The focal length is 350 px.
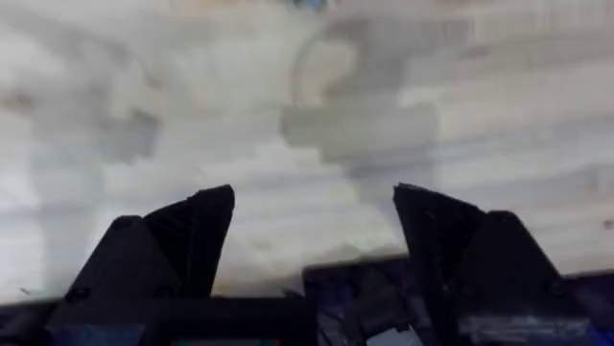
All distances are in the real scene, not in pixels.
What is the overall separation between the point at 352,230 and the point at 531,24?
1.141 ft

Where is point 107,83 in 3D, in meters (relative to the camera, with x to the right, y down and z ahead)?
(-0.261, -0.109, 0.451)

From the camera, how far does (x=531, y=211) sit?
1.620 ft

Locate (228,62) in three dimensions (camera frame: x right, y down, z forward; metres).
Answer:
(-0.104, -0.133, 0.445)

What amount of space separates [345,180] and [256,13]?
241mm

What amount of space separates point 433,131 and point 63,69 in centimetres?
48.3

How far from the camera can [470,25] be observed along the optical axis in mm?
433

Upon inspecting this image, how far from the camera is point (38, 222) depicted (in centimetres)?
49.7

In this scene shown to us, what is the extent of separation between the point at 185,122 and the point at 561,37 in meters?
0.49

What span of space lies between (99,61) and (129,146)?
4.44 inches

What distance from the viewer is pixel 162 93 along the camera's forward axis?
1.490 feet

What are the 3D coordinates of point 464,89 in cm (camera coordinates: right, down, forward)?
(19.8, -10.1, 45.2)

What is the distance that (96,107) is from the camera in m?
0.46

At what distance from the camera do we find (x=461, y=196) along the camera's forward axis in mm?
488

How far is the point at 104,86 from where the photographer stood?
45.2 centimetres

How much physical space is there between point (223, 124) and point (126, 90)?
13.0cm

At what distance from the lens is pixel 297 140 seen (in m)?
0.47

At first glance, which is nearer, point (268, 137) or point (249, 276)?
point (268, 137)

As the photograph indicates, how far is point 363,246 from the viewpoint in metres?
0.51

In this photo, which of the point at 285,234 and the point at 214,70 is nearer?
the point at 214,70
